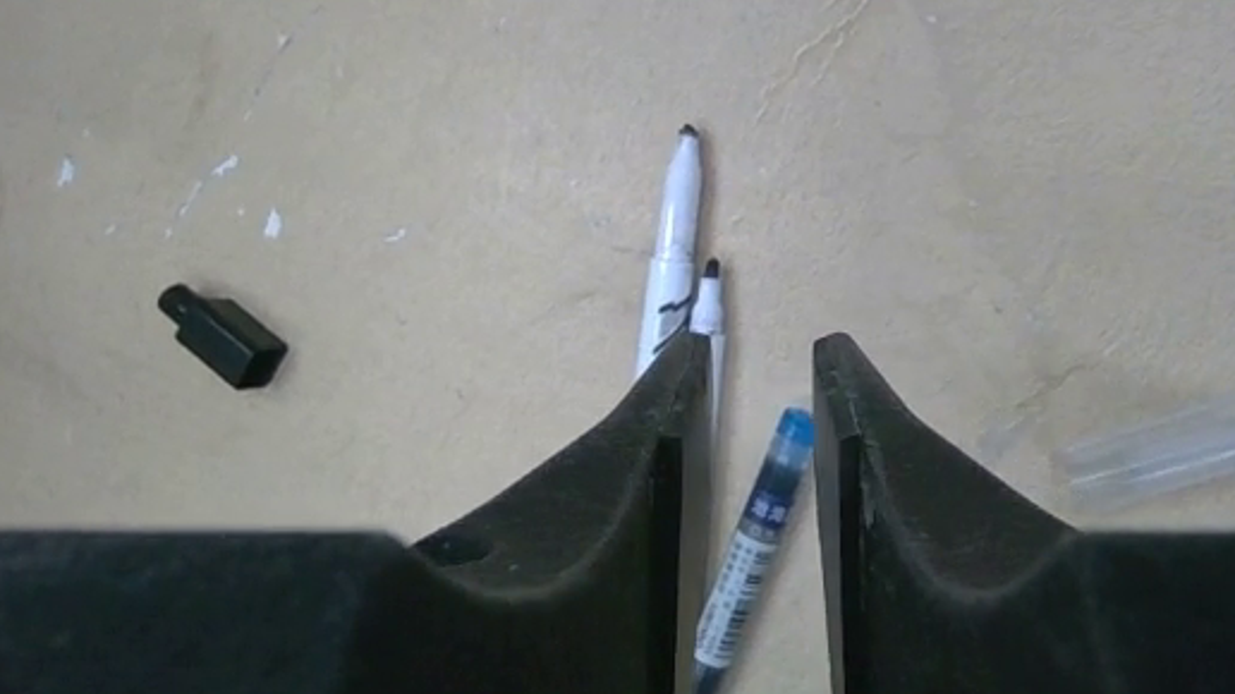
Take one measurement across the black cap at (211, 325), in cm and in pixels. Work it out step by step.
True span ≈ 3.5 cm
Edge pixels: (169, 289), (273, 377)
Span in the image = √((273 − 169)² + (377 − 289)²) = 136 px
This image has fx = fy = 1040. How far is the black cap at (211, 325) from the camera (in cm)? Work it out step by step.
Distance from the camera = focal length × true span / span in the image = 1040 × 3.5 / 136 = 26.8 cm
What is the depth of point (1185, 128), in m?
0.209
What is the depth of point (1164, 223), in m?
0.209
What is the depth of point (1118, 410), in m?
0.210
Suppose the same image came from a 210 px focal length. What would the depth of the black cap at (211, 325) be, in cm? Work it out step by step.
Distance from the camera = focal length × true span / span in the image = 210 × 3.5 / 136 = 5.4 cm
